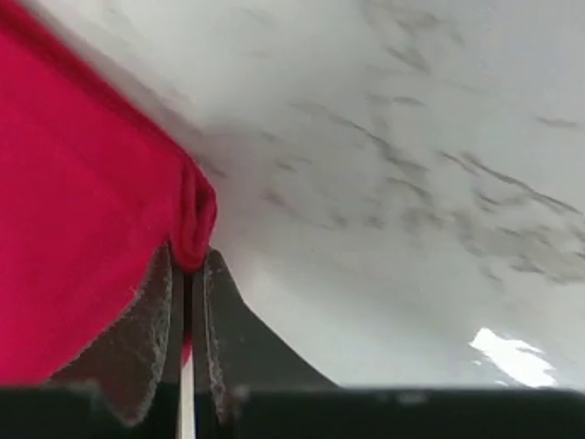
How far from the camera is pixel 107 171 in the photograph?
160 mm

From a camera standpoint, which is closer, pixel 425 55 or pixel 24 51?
pixel 425 55

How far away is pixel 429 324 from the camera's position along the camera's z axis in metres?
0.153

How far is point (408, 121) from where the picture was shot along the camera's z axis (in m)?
0.140

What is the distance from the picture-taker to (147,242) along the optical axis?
15.9cm

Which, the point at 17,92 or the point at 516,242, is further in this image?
the point at 17,92

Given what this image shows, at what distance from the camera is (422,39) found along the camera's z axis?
5.26 inches

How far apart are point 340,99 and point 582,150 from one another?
0.047 m

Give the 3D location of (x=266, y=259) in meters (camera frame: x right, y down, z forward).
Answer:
(-0.007, 0.009, 0.162)

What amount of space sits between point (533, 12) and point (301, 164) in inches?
2.17

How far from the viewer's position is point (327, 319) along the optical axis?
0.530ft

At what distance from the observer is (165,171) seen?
157 mm

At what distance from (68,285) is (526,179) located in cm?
11.3

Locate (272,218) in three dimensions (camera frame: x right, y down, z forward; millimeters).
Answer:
(-5, 0, 158)

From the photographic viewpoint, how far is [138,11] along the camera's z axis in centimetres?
15.1

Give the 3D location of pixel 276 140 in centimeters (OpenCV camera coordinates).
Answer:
(-0.4, -1.8, 15.1)

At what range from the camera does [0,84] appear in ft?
0.539

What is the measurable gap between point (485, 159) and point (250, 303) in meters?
0.066

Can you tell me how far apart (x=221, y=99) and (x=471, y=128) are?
0.054 m

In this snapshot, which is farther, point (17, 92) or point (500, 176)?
point (17, 92)

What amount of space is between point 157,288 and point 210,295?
0.010 m
